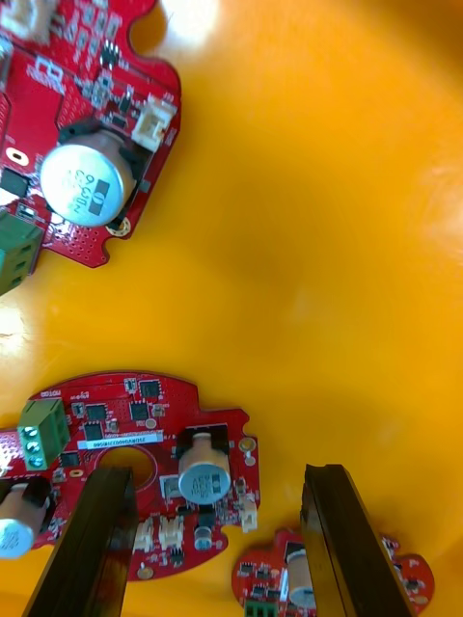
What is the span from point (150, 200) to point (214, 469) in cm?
8.2

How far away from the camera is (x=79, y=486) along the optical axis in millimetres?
131

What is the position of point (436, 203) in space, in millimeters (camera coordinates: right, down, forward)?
(58, -26, 102)

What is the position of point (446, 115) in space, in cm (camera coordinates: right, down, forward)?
(5.5, -4.5, 9.2)

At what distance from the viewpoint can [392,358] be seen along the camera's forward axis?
125 mm

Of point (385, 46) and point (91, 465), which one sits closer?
point (385, 46)

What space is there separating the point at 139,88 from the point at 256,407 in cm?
10.1

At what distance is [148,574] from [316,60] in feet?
0.589

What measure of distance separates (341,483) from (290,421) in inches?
1.70

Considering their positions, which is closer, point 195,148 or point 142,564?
point 195,148

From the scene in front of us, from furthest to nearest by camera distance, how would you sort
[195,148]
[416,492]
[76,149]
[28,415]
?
1. [416,492]
2. [28,415]
3. [195,148]
4. [76,149]

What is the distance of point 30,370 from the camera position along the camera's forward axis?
0.117m

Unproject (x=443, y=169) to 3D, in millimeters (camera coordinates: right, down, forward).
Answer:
(58, -34, 98)

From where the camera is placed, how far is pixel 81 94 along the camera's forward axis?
0.248 feet

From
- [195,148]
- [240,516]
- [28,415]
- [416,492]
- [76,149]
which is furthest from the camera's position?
[416,492]

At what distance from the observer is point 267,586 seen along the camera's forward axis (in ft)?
0.579

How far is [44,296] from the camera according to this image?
0.106 metres

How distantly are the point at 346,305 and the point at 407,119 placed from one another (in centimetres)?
5.2

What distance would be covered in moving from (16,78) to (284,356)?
0.099 m

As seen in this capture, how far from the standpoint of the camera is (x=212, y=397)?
127mm

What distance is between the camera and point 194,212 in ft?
0.322

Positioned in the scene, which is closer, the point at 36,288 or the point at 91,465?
the point at 36,288

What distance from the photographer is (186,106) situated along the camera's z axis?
0.284ft
